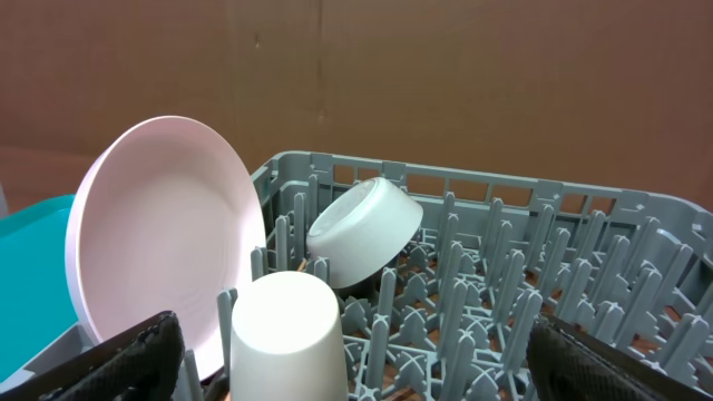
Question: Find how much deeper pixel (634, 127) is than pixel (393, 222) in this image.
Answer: 21.1 cm

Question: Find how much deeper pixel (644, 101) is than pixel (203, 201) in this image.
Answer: 19.6 cm

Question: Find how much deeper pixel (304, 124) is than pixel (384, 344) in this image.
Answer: 37.5 cm

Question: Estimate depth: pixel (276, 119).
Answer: 60.9 cm

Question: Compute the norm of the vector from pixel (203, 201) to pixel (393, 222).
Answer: 16.0 cm

